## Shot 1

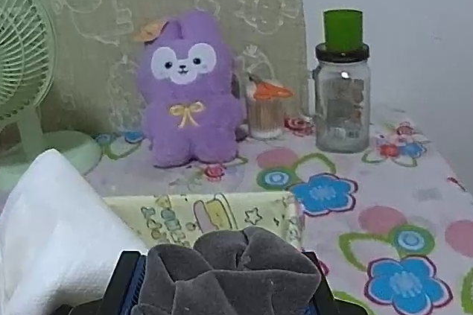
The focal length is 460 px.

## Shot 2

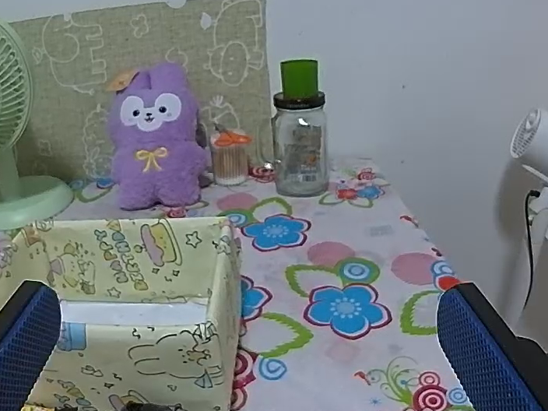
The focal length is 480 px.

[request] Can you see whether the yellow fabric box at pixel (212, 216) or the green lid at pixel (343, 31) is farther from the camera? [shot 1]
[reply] The green lid.
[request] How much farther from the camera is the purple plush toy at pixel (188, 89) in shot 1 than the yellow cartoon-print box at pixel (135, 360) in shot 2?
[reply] 32.6 cm.
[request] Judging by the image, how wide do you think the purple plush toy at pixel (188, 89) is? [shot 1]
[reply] Approx. 12.8 cm.
